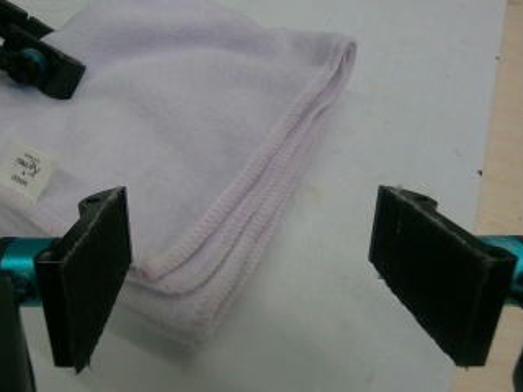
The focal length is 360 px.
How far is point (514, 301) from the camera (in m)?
0.07
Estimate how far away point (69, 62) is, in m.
0.19
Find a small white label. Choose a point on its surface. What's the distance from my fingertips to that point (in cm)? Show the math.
Where the fingertips would meet: pixel (241, 216), depth ~ 11.2 cm
Small white label: pixel (22, 172), depth ~ 16.1 cm
Ahead = object depth - fingertip depth = 16.1 - 11.2 = 4.9 cm
Right of the fingertips ~ -9.6 cm
Down from the fingertips ~ -1.7 cm
Total distance = sqrt(ahead**2 + right**2 + down**2) = sqrt(4.9**2 + (-9.6)**2 + (-1.7)**2) = 10.9 cm
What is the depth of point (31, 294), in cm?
7.4
